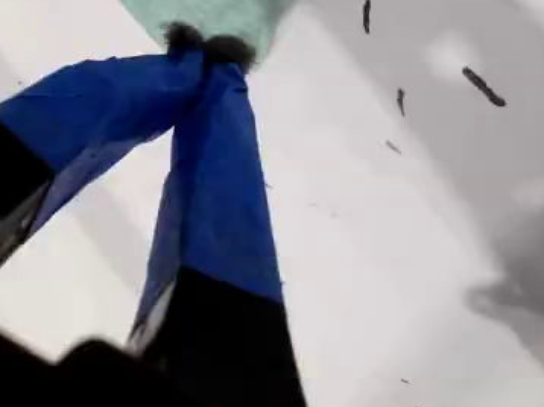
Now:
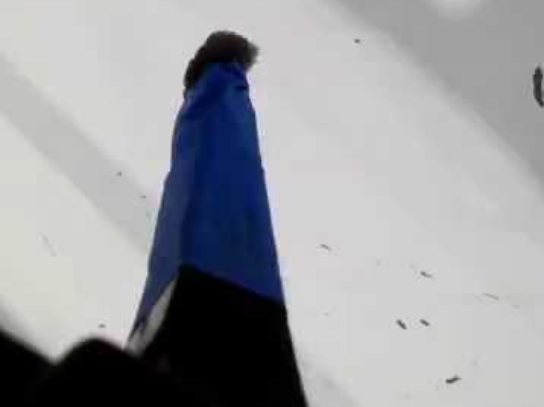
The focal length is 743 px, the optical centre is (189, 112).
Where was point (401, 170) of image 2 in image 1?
[278, 80]
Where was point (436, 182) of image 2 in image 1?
[306, 94]
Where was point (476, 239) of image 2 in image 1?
[334, 150]
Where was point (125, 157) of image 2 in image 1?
[32, 51]
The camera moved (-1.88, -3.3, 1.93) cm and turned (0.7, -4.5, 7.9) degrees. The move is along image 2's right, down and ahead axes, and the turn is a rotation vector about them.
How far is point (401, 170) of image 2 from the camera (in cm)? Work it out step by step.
Match in image 1: (278, 80)
Lens distortion: small
With the camera's turn undone = (278, 80) rotated by (-0.7, 4.5, -7.9) degrees = (333, 73)
Shift in y = 73 − 170 = -97 px
Pixels from centre = 73 − 112 = -39 px
Depth = (focal length × move down − pixels from centre × move ahead) / shift = (743 × (-3.3) − (-39) × 1.93) / (-97) = (-2451.9 − (-75.27)) / (-97) = -2376.63 / (-97) = 24.5 cm
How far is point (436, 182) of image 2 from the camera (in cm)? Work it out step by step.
Match in image 1: (306, 94)
Lens distortion: small
With the camera's turn undone = (306, 94) rotated by (-0.7, 4.5, -7.9) degrees = (363, 83)
Shift in y = 83 − 182 = -99 px
Pixels from centre = 83 − 112 = -29 px
Depth = (focal length × move down − pixels from centre × move ahead) / shift = (743 × (-3.3) − (-29) × 1.93) / (-99) = (-2451.9 − (-55.97)) / (-99) = -2395.93 / (-99) = 24.2 cm
